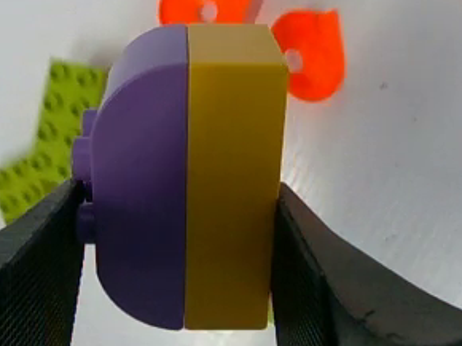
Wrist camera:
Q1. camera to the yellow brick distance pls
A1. 121 mm, roughly.

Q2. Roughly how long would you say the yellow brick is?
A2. Looks like 68 mm.

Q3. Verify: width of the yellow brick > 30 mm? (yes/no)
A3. no

